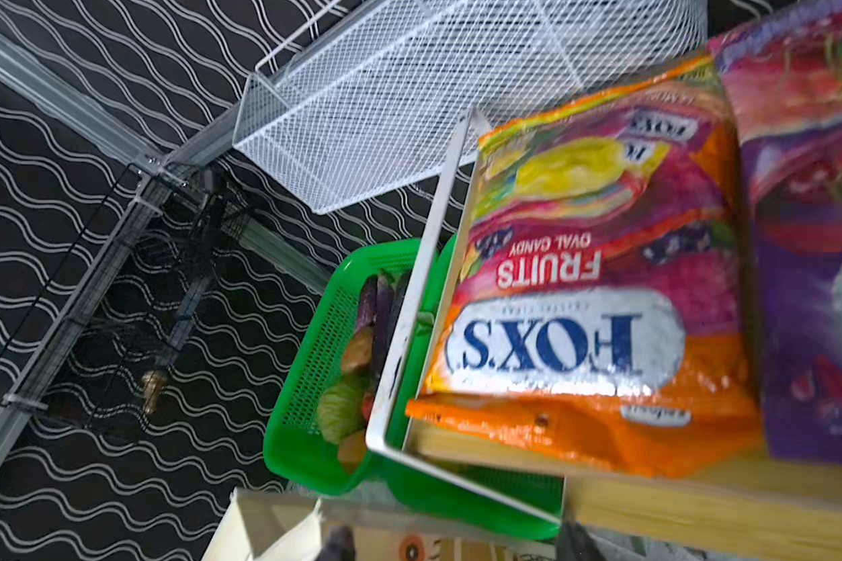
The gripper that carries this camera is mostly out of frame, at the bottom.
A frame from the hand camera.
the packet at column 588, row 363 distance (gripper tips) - 86 mm.
